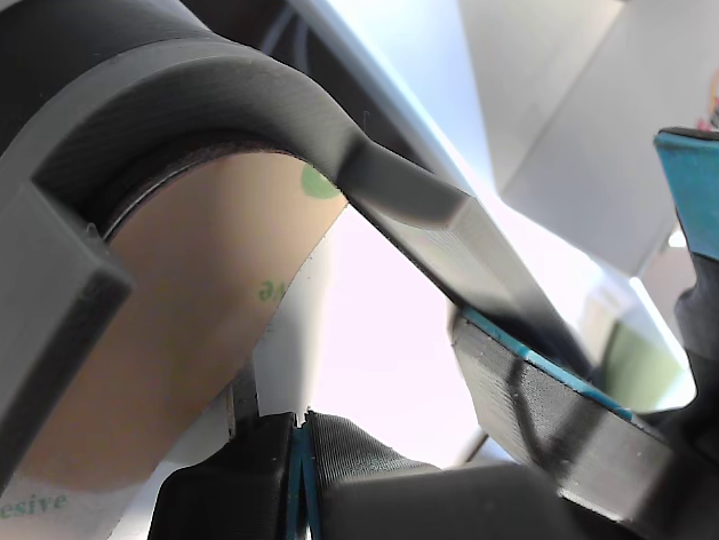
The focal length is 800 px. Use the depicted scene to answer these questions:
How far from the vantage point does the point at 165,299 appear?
100 millimetres

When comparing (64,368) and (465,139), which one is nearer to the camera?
(64,368)

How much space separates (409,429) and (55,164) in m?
0.103

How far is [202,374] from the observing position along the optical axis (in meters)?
0.112

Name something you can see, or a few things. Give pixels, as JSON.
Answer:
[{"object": "film", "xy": [190, 336]}]

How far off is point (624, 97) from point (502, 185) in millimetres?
68

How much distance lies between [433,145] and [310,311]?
18.6 cm

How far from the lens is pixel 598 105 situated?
32.4 cm

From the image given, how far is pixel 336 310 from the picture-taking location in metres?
0.128

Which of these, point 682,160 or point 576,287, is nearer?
point 682,160

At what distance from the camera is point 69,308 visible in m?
0.072

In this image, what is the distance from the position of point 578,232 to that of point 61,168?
0.850 feet

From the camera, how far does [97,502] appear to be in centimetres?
10.8

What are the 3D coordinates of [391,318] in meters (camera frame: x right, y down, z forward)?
(0.006, 0.009, 0.140)

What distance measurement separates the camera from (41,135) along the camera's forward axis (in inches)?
3.43

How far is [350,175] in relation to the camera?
12.1 cm

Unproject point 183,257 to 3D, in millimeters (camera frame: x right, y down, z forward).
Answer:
(-22, -2, 99)

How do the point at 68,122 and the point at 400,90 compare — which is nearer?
the point at 68,122
